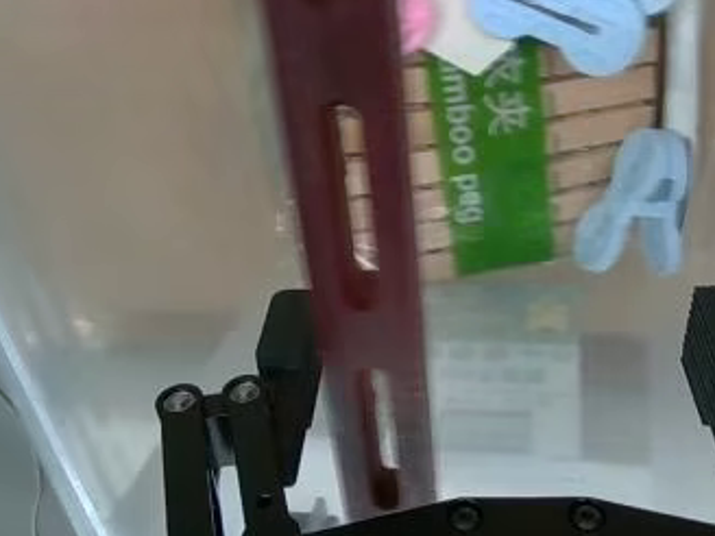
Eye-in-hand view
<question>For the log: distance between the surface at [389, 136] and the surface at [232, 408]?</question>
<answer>around 6.1 cm</answer>
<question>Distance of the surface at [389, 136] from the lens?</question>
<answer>around 12.2 cm</answer>
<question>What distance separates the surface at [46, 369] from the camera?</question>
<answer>around 21.2 cm</answer>
